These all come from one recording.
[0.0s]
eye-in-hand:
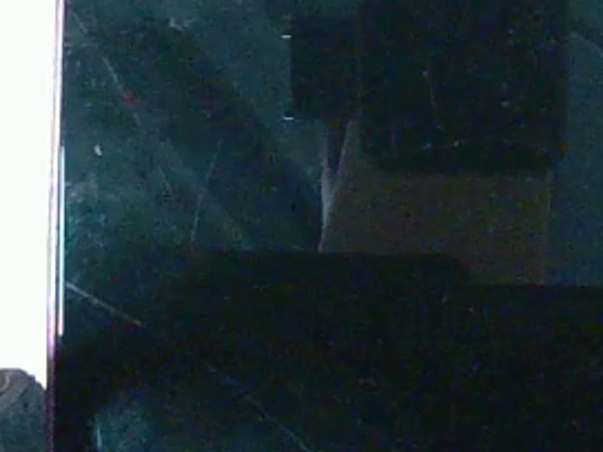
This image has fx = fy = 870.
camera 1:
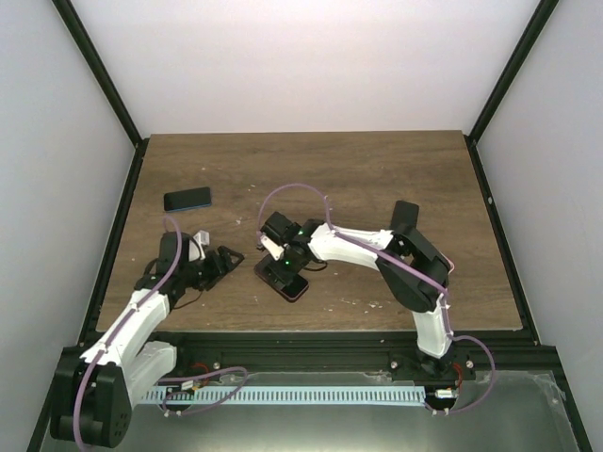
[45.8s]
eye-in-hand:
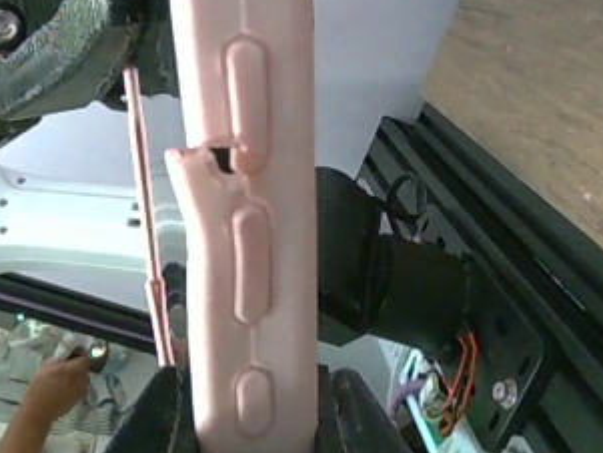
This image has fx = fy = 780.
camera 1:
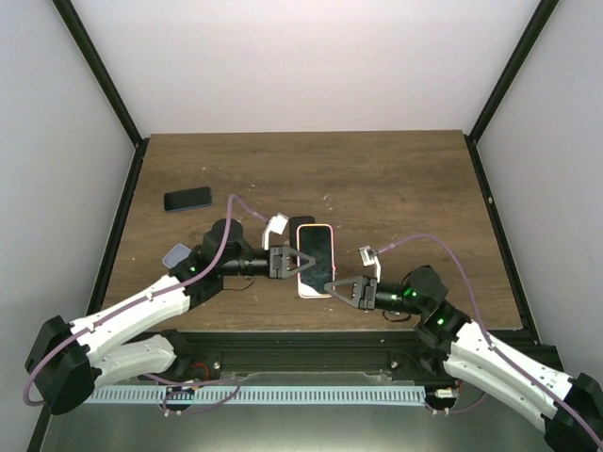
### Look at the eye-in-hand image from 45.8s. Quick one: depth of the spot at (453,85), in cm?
63.0 centimeters

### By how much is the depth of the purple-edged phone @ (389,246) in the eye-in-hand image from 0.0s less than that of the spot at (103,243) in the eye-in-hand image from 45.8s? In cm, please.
37.4 centimeters

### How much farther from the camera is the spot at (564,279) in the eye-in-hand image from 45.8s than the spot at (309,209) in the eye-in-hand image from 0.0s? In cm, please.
33.8 centimeters

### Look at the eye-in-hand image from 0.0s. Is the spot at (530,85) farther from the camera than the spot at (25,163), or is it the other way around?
the spot at (25,163)

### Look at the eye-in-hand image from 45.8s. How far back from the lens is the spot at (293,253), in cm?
7.3 centimeters

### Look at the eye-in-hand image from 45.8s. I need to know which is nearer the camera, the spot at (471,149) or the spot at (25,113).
the spot at (25,113)

